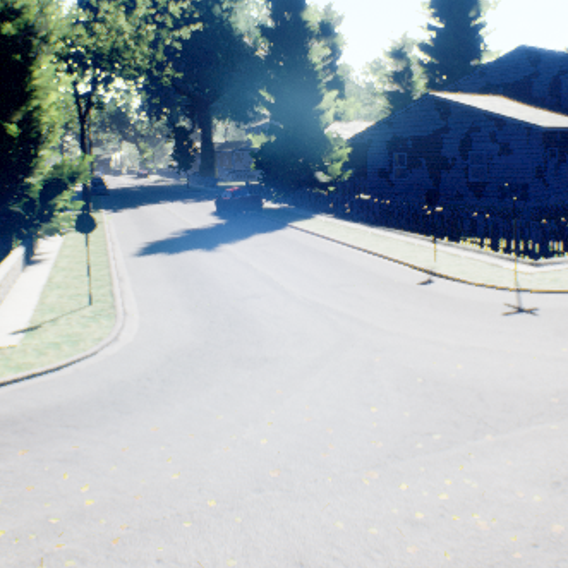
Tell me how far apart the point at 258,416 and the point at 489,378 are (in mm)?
3798

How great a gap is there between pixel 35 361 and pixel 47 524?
4.97 meters

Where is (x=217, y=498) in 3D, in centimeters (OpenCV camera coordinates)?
(-73, 225, 658)

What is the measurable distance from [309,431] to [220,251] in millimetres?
14583

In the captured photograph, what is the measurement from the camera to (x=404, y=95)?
208 ft

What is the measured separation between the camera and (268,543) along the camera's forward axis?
588 centimetres

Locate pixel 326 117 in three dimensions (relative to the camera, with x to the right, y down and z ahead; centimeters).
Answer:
(291, -1141, 3579)

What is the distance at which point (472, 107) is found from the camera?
2631cm

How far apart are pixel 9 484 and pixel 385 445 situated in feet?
14.8

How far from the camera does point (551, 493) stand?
6.41 meters

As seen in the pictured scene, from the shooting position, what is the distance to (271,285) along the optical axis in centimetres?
1594

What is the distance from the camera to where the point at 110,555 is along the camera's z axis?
581 centimetres

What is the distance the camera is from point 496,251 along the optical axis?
18.9 metres

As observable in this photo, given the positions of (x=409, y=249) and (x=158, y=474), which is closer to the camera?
(x=158, y=474)

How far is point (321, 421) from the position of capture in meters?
8.13

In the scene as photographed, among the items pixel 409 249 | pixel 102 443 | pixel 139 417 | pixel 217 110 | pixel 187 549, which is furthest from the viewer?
pixel 217 110

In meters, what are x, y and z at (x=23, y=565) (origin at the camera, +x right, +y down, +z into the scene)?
(-2.43, 2.53, 5.73)

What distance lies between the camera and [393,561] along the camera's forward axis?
18.3 ft

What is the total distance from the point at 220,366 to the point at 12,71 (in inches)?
630

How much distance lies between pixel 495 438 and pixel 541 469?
75 centimetres

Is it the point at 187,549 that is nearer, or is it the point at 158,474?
the point at 187,549

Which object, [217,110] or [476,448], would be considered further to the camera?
[217,110]

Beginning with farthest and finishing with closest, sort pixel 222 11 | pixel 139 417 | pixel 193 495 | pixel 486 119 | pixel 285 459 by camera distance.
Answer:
pixel 222 11
pixel 486 119
pixel 139 417
pixel 285 459
pixel 193 495
